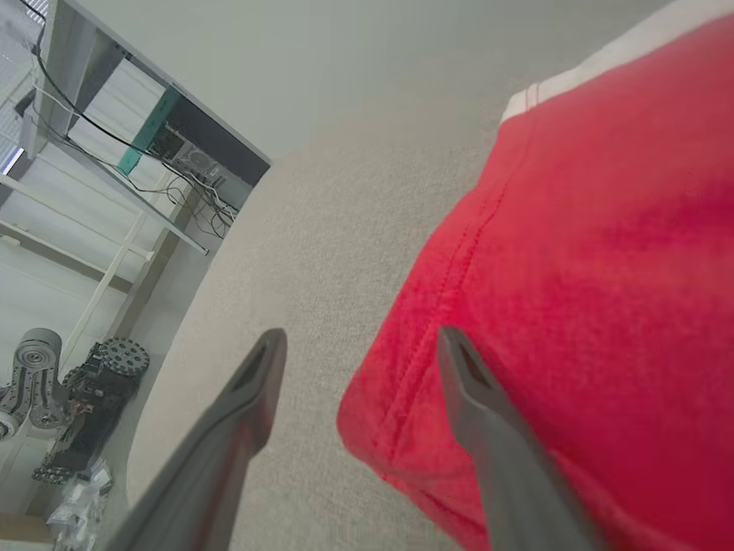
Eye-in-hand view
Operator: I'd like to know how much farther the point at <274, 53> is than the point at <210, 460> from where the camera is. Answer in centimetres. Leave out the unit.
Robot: 59.1
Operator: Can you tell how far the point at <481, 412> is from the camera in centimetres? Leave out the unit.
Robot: 7.7
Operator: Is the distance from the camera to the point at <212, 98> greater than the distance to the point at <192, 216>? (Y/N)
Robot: N
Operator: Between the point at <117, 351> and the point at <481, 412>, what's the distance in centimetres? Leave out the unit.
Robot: 167.1
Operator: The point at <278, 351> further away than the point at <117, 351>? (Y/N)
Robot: N
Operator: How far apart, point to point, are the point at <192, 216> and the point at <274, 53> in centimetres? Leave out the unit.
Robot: 136.6
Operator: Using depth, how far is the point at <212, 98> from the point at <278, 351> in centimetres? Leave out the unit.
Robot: 80.0
